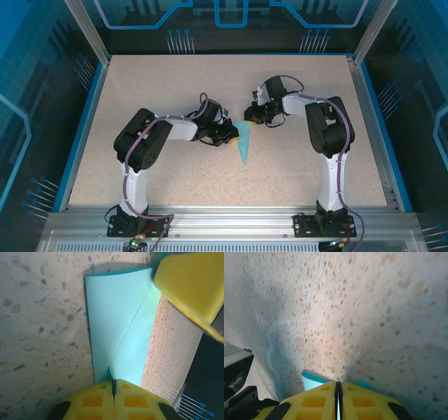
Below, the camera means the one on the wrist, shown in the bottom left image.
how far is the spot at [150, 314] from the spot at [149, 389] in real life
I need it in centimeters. 11.6 cm
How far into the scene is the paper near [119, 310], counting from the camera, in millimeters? 75 mm
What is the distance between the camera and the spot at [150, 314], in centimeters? 10.5 cm
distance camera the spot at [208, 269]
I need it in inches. 2.5 in
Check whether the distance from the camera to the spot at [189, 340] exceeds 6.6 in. yes
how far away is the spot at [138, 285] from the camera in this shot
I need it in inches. 3.1 in
